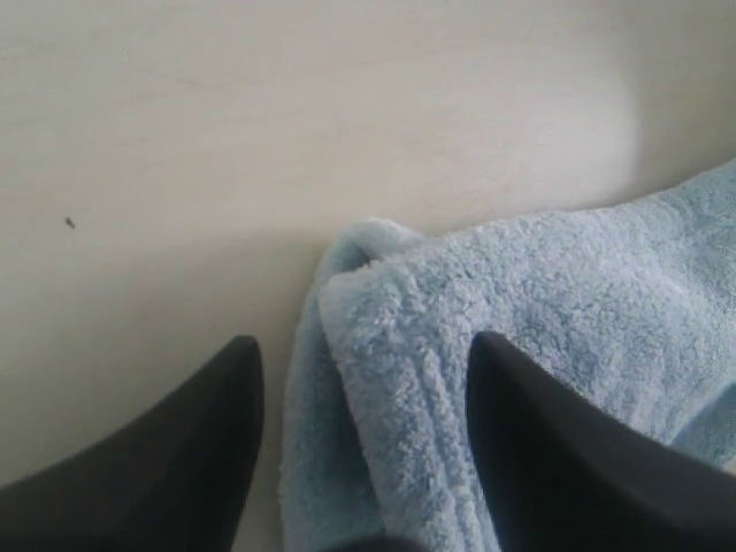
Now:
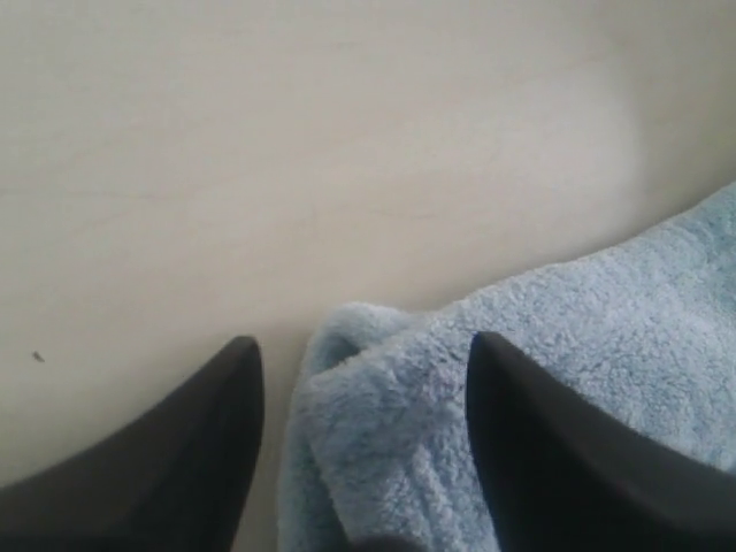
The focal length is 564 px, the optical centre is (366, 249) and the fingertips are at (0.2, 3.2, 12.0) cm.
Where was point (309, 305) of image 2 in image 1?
[327, 218]
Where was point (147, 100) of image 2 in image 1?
out of view
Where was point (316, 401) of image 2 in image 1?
[340, 296]
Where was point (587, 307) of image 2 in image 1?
[583, 253]
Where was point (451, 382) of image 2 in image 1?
[463, 297]
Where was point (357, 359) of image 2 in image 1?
[381, 262]
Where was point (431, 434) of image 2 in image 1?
[441, 341]
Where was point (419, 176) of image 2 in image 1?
[435, 112]
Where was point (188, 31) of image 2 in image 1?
out of view
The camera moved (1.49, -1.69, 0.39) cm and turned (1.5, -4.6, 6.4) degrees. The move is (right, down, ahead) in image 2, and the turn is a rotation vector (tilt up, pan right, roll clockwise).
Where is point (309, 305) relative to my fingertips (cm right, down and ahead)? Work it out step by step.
Same point in image 1: (327, 218)
Lens distortion: small
Without the rotation = (327, 218) rotated by (-1.5, 4.6, -6.4) degrees = (370, 235)
Parallax in y = 235 − 305 = -70 px
Pixels from centre = 235 − 249 = -14 px
Depth = (focal length × move down − pixels from centre × move ahead) ÷ parallax = (564 × (-1.69) − (-14) × 0.39) ÷ (-70) = (-953.16 − (-5.46)) ÷ (-70) = -947.7 ÷ (-70) = 13.5 cm
Right of the camera = (x − centre x) × depth ÷ focal length = (309 − 366) × 13.5 ÷ 564 = -1.4 cm
Down from the camera = (y − centre y) × depth ÷ focal length = (305 − 249) × 13.5 ÷ 564 = 1.3 cm
From the fingertips = (right, down, depth) − fingertips = (-1.4, 1.3, 13.5) − (0.2, 3.2, 12.0) = (-1.6, -1.9, 1.5) cm
Would closing now pinch that exact spot? no
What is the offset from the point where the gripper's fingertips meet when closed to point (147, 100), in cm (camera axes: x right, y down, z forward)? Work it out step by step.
Same point in image 1: out of view, so can't triangulate
Depth by eye ≈ 12.6 cm
Right of the camera = (x − centre x) × depth ÷ focal length = (147 − 366) × 12.6 ÷ 564 = -4.9 cm
Down from the camera = (y − centre y) × depth ÷ focal length = (100 − 249) × 12.6 ÷ 564 = -3.3 cm
From the fingertips = (right, down, depth) − fingertips = (-4.9, -3.3, 12.6) − (0.2, 3.2, 12.0) = (-5.1, -6.5, 0.6) cm
Would closing now pinch that exact spot? no
